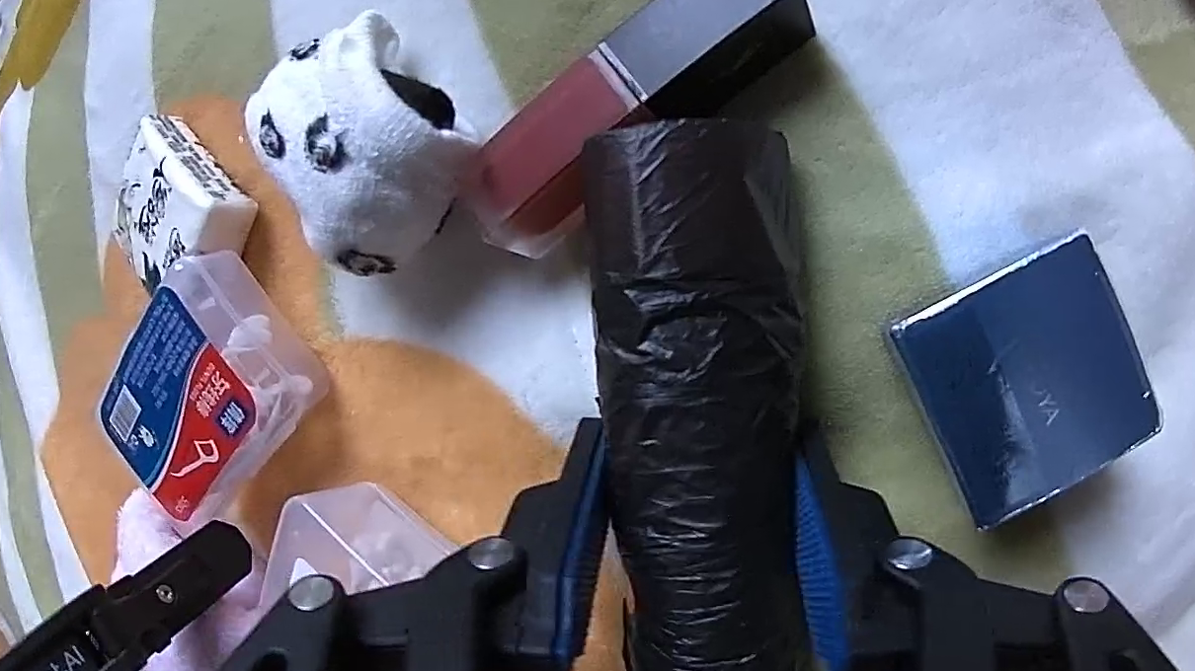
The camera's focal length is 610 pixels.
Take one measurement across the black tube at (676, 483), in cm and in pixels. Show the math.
True size ≈ 3.3 cm
Edge pixels: (607, 488), (795, 475)
Size in pixels = √((795 − 607)² + (488 − 475)²) = 188 px
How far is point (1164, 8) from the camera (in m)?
0.107
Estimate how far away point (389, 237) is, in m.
0.124
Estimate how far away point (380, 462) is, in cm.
14.0
